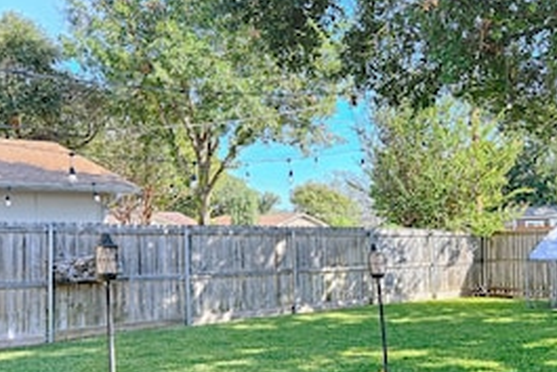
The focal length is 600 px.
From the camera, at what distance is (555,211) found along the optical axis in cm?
2707

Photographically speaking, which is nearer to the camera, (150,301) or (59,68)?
(150,301)

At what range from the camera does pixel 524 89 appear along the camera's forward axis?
7.26m

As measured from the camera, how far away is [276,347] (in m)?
7.72

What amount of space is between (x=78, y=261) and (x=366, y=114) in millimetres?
9324

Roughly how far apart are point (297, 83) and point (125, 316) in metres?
9.04

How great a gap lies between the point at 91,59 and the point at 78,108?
10.9 ft

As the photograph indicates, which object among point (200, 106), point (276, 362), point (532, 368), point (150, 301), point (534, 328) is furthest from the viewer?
point (200, 106)

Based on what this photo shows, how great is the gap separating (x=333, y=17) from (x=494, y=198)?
9284mm

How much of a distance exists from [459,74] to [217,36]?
1118cm

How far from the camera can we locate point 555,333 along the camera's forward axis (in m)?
7.84

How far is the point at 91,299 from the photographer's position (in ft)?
32.5

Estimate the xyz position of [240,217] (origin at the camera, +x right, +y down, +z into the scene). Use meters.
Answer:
(-2.04, 2.05, 36.89)

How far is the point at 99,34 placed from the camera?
17.3 m

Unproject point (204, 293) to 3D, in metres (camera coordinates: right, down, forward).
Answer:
(-1.26, 1.97, 10.99)

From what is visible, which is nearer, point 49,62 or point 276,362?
point 276,362

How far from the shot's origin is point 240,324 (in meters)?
10.4

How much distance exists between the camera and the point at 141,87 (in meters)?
16.9

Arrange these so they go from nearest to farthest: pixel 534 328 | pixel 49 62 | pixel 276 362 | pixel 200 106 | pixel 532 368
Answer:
pixel 532 368
pixel 276 362
pixel 534 328
pixel 200 106
pixel 49 62

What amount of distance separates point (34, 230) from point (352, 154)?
34.3ft

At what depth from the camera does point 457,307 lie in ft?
38.5

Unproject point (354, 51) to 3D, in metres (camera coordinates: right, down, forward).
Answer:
(0.96, -1.58, 7.48)

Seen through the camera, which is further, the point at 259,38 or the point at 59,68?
the point at 59,68
